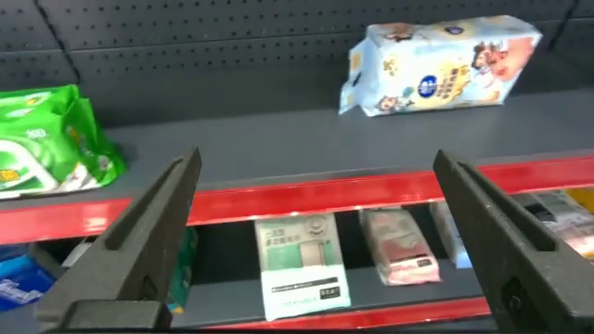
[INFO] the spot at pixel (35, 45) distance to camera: 510 millimetres
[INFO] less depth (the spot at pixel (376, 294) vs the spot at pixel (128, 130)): the spot at pixel (128, 130)
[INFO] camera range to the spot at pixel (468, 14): 537 millimetres
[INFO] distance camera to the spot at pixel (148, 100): 491 millimetres
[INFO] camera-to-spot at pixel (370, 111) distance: 419 millimetres
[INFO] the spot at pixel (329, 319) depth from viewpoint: 617 millimetres
